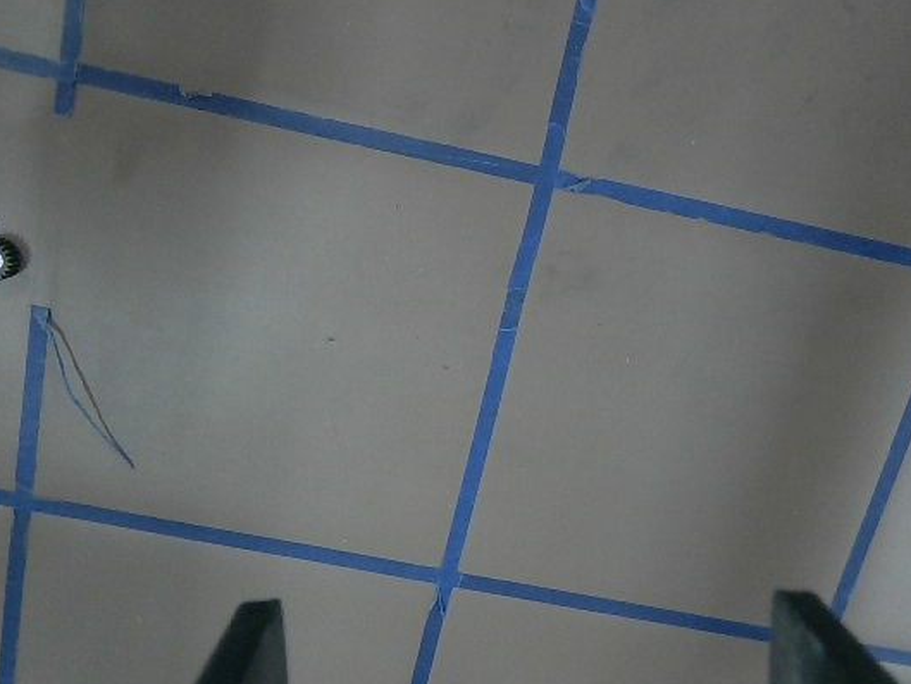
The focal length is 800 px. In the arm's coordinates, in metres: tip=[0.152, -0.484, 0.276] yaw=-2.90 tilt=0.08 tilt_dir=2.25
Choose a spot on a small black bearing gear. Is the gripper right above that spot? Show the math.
Small black bearing gear: at (2, 261)
Spot straight below the gripper: (468, 337)
Error right in the image ≈ -0.239 m
Error up in the image ≈ 0.050 m
Image right, in the arm's axes = (cos(yaw), sin(yaw)) = (cos(-2.90), sin(-2.90)) = (-0.971, -0.239)
Image up, in the arm's axes = (-sin(yaw), cos(yaw)) = (0.239, -0.971)
Move = error right · image right + error up · image up = -0.239 · (-0.971, -0.239) + 0.050 · (0.239, -0.971) = (0.244, 0.009) m
Goal = tip + move = (0.152, -0.484) + (0.244, 0.009) = (0.396, -0.475) m
Length of the move = √(0.244² + 0.009²) = 0.244 m
Lined up (within 0.02 m)? 0.244 ≥ 0.02, so no
